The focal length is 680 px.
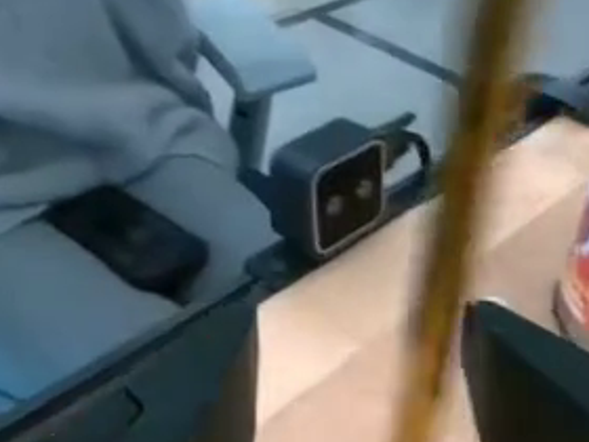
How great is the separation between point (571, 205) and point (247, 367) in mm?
288

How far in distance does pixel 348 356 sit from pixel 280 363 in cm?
2.7

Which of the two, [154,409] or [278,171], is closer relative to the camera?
[154,409]

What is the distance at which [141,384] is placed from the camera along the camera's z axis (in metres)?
0.075

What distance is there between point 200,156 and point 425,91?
1.543 metres

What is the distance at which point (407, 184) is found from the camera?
1.138 feet

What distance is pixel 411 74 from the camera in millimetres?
2138

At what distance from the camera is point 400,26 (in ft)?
8.051

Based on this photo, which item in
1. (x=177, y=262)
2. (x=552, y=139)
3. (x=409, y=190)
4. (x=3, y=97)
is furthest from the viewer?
(x=177, y=262)

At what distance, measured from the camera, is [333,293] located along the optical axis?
0.970 feet

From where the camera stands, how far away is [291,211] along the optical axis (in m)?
0.289

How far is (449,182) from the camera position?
7.6 centimetres

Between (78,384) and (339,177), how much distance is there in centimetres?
13.1

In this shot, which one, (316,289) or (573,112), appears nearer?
(316,289)

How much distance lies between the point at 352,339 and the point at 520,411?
0.629ft

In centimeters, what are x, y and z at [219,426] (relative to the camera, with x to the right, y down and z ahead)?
(-0.8, 2.3, 7.7)

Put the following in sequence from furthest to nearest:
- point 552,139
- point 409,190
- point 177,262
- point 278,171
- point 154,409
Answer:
point 177,262, point 552,139, point 409,190, point 278,171, point 154,409

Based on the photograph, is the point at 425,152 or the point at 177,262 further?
the point at 177,262

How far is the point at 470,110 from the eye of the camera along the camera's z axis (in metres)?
0.070

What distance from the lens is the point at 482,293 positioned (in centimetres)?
29.4

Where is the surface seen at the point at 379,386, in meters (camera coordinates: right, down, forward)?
(0.032, 0.062, 0.258)

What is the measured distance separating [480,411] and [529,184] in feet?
0.909

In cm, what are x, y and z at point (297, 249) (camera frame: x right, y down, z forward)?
(0.1, 1.3, 31.0)
